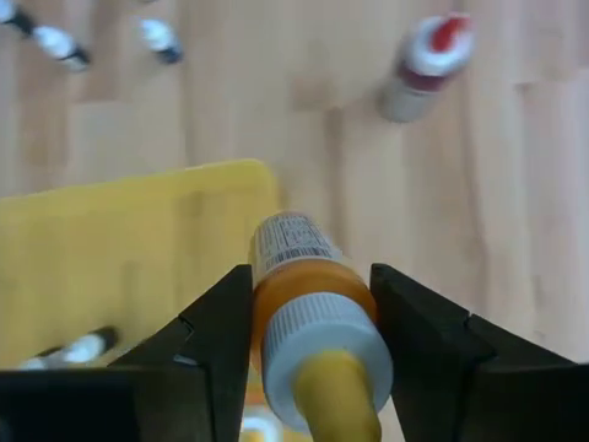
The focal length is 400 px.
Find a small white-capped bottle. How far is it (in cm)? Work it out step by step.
Location: (55, 42)
Edge pixels: (36, 29), (88, 64)
Apparent size = √((88 − 36)² + (64 − 29)²) = 63 px
Real size ≈ 4.5 cm
Distance from the camera = focal length × real size ÷ apparent size = 400 × 4.5 ÷ 63 = 28.6 cm
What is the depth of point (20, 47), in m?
0.326
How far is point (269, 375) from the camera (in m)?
0.080
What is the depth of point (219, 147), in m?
0.312
